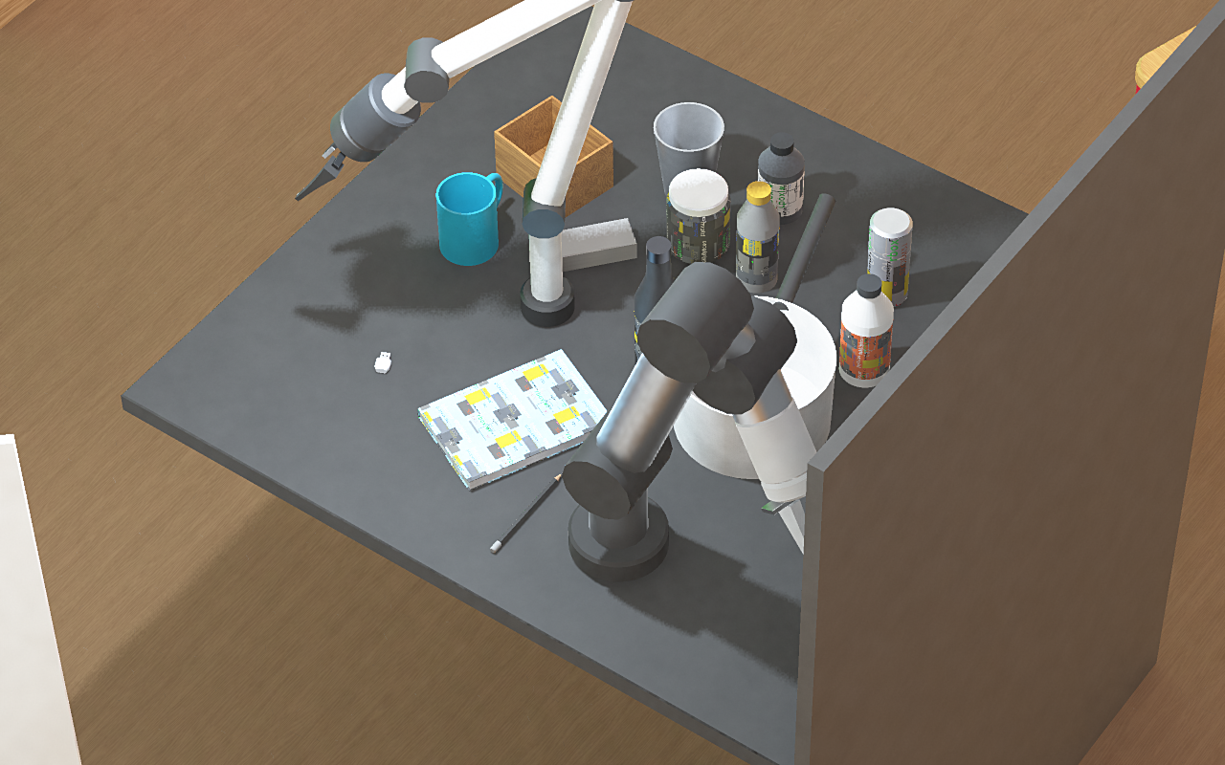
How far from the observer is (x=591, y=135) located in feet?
15.33

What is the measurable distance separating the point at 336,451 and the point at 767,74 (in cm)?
176.1

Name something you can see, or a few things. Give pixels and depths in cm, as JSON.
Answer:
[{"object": "bottle", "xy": [866, 334], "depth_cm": 439.4}, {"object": "book", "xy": [513, 419], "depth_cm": 441.7}]

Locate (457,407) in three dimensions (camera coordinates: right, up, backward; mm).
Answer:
(-190, -31, -4430)

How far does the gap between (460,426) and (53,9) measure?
1959 mm

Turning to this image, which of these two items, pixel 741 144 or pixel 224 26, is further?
pixel 224 26

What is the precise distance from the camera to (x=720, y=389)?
3993 millimetres

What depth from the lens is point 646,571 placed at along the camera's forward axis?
4.26 metres

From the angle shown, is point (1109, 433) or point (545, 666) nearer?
point (1109, 433)

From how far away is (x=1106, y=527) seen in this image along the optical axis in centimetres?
460.9

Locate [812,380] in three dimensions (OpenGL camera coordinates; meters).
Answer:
(0.248, 0.003, -4.462)

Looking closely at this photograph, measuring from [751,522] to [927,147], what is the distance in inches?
64.71

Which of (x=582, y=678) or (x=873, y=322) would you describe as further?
(x=582, y=678)

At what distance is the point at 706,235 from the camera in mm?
4566

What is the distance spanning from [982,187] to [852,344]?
1.41 metres

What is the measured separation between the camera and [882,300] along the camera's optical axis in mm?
4386

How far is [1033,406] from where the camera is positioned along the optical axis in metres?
4.13

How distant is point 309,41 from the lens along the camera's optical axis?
602.1cm
